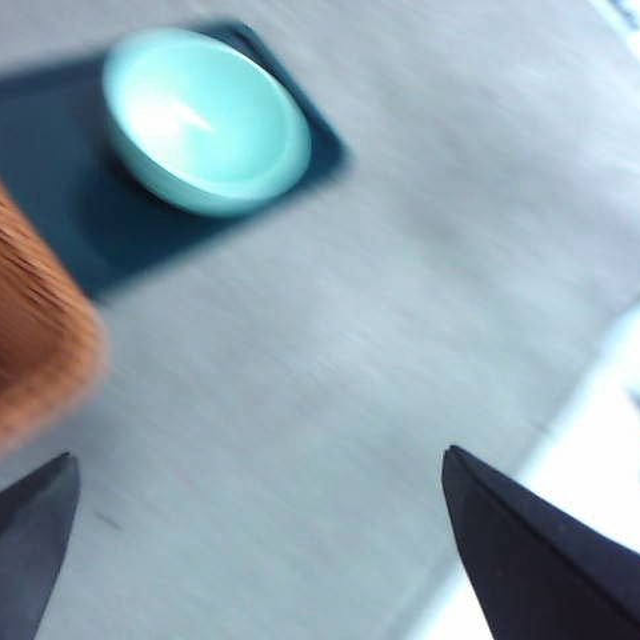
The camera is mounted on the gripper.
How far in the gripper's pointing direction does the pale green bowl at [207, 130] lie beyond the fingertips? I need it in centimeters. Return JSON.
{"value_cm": 34.6}
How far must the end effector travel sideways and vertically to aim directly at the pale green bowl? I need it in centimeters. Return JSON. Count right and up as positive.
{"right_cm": -4.1, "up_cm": 4.7}
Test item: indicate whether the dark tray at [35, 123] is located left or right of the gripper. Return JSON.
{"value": "left"}
